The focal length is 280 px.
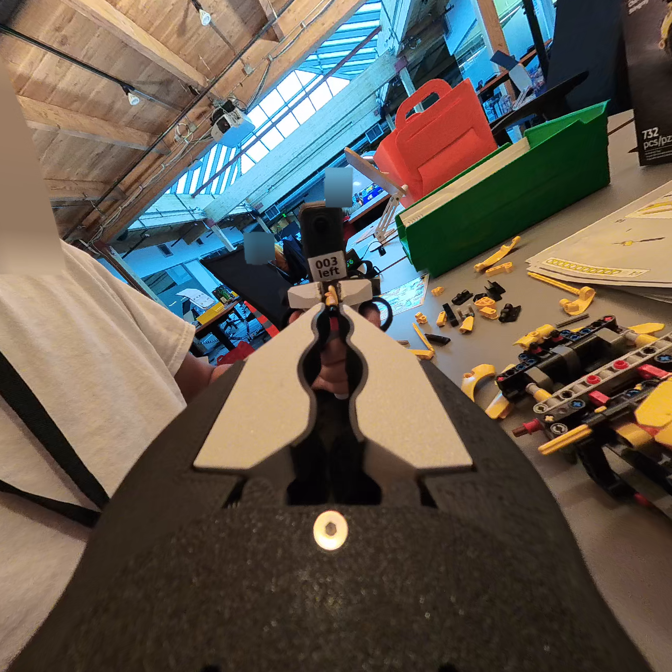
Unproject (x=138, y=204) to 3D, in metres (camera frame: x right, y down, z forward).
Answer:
(-3.439, -2.298, 4.917)

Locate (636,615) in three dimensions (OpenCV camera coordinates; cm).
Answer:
(11.4, 10.6, 10.7)

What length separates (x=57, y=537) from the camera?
0.599 feet

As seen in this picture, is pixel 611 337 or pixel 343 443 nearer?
pixel 611 337

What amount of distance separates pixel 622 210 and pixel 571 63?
111.5 cm

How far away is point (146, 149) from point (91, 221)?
177.1 cm

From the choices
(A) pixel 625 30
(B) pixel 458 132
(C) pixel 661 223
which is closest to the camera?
(C) pixel 661 223

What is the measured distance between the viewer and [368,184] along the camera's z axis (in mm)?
4726

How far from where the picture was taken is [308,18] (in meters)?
3.86

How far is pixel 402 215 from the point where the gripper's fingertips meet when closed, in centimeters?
54.1

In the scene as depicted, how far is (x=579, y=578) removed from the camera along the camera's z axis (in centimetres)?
4.7

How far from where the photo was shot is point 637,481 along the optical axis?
13.0cm

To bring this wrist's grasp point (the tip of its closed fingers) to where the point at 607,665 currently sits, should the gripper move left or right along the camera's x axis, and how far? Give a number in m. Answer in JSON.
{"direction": "right", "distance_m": 0.038}

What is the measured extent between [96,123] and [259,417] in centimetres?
530.4

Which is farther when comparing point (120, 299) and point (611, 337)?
point (120, 299)

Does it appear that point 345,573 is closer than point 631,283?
Yes

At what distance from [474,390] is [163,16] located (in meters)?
4.83

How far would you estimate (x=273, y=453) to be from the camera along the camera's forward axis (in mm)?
66

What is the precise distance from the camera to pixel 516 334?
0.27m

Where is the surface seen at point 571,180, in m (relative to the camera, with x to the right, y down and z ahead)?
(0.330, -0.219, 0.396)

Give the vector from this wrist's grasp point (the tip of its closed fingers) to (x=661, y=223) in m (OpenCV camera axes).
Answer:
(0.310, -0.091, 0.116)

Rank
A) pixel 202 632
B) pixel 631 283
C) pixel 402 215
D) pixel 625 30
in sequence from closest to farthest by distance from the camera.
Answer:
pixel 202 632 < pixel 631 283 < pixel 625 30 < pixel 402 215

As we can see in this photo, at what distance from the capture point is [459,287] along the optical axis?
40.6 centimetres

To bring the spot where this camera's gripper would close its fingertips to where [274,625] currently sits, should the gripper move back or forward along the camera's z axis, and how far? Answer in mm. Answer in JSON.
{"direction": "back", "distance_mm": 113}

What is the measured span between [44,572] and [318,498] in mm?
171

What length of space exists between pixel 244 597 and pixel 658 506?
0.570 ft

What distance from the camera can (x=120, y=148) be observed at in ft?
13.77
